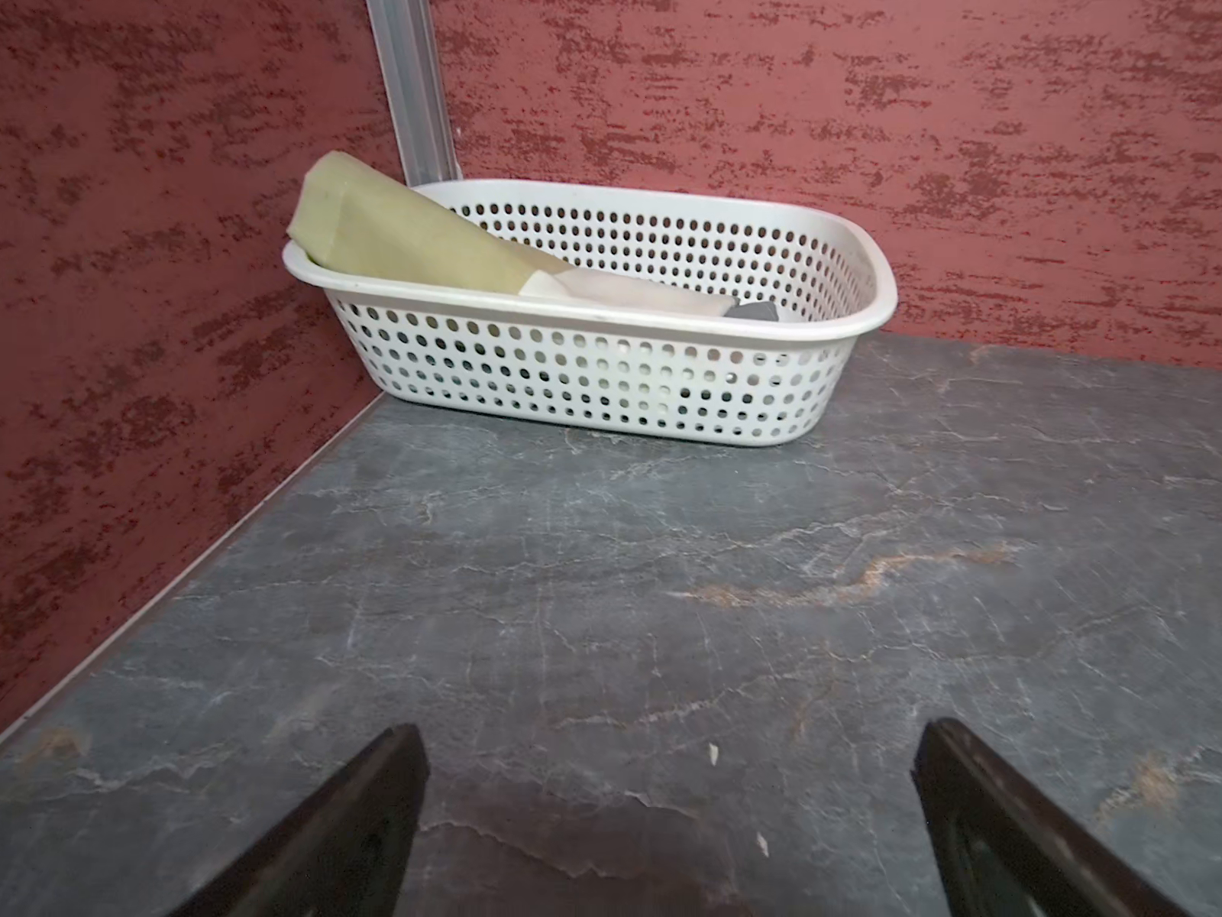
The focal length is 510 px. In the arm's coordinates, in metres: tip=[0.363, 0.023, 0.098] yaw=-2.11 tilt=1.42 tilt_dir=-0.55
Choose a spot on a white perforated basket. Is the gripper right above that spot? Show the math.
White perforated basket: at (714, 380)
Going straight down, the gripper lands at: (655, 912)
Gap right in the image ≈ 0.024 m
Gap up in the image ≈ 0.194 m
Image right, in the arm's axes = (cos(yaw), sin(yaw)) = (cos(-2.11), sin(-2.11)) = (-0.513, -0.858)
Image up, in the arm's axes = (-sin(yaw), cos(yaw)) = (0.858, -0.513)
Move = gap right · image right + gap up · image up = 0.024 · (-0.513, -0.858) + 0.194 · (0.858, -0.513) = (0.154, -0.120) m
Target = tip + move = (0.363, 0.023) + (0.154, -0.120) = (0.517, -0.097) m
Distance to move = √(0.154² + (-0.120)²) = 0.195 m
Lined up (within 0.02 m)? 0.195 ≥ 0.02, so no
